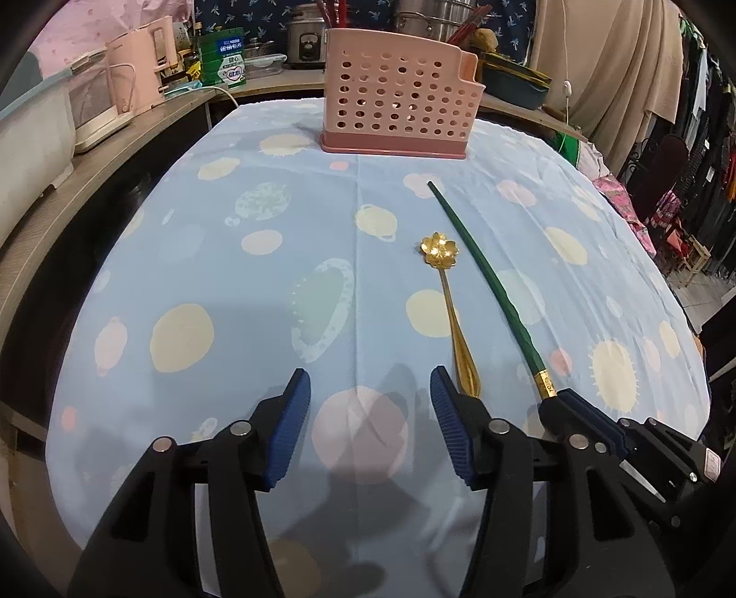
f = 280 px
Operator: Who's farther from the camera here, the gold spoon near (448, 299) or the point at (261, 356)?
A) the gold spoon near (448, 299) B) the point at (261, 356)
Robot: A) the gold spoon near (448, 299)
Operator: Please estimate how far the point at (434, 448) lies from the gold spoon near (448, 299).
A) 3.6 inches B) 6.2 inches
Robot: A) 3.6 inches
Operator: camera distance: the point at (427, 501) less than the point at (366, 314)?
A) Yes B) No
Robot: A) Yes
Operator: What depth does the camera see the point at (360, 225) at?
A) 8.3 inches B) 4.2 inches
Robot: A) 8.3 inches
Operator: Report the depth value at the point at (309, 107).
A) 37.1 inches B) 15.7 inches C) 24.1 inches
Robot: B) 15.7 inches
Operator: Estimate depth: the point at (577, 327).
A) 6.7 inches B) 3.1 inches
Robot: A) 6.7 inches
